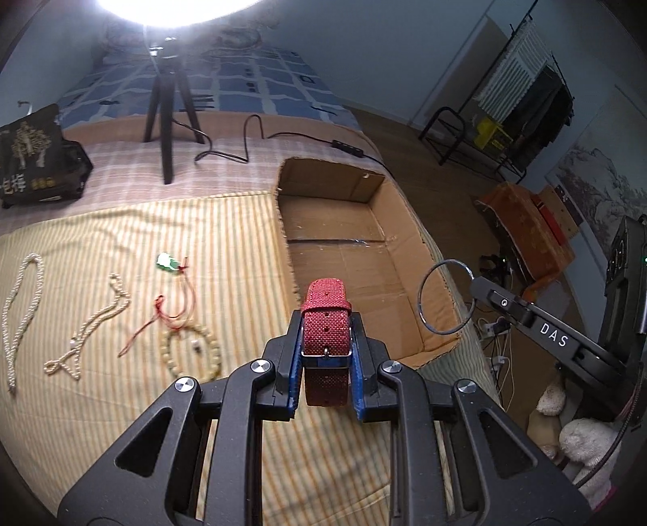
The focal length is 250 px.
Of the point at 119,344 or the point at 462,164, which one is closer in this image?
the point at 119,344

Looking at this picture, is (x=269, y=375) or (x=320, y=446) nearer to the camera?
(x=269, y=375)

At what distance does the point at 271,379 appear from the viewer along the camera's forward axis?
0.246ft

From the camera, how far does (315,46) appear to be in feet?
3.774

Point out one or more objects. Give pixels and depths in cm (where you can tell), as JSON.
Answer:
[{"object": "full ring", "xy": [445, 302]}, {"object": "thin pearl strand", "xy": [93, 328]}, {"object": "red watch", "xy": [326, 324], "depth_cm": 9.8}, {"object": "bead bracelet", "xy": [190, 352]}, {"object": "thicker pearl rope", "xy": [20, 308]}, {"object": "cardboard box", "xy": [409, 227], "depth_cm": 31.7}]

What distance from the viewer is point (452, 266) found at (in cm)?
96.0

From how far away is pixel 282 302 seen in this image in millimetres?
254

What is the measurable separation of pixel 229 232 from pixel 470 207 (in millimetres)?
1572

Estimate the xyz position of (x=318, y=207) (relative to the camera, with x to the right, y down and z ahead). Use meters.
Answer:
(-0.008, -0.066, 0.341)

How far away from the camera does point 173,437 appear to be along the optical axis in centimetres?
4.2

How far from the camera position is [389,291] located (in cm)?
30.9

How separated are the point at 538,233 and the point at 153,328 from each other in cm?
165.2

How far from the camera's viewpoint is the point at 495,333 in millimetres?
782

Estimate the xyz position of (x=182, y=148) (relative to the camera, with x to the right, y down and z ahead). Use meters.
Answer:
(-0.229, -0.172, 0.330)

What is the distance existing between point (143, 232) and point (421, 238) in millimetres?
338

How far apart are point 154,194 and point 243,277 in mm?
173

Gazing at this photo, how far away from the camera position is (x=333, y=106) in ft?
2.179

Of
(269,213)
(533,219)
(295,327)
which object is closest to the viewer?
(295,327)
